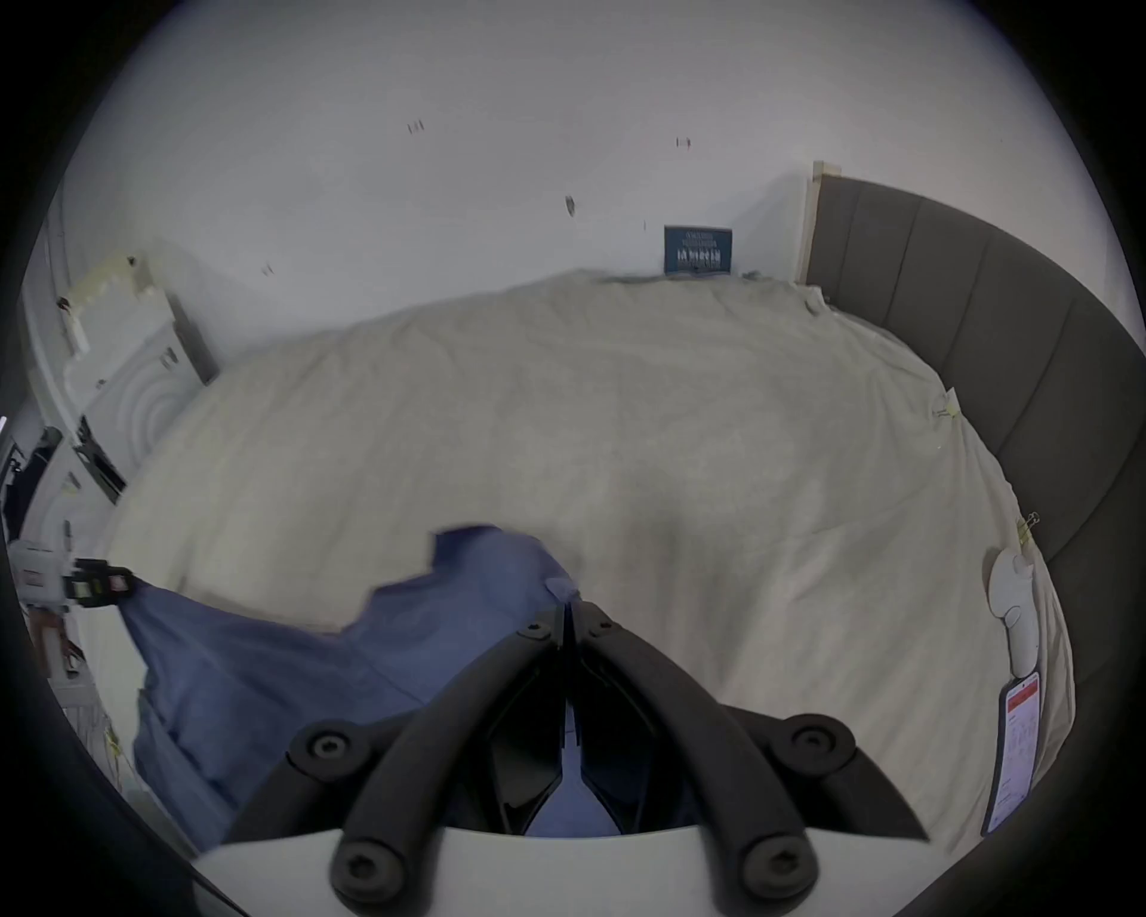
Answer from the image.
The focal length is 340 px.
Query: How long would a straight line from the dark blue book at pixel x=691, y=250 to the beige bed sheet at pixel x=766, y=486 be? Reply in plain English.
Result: Straight line: 28.5 in.
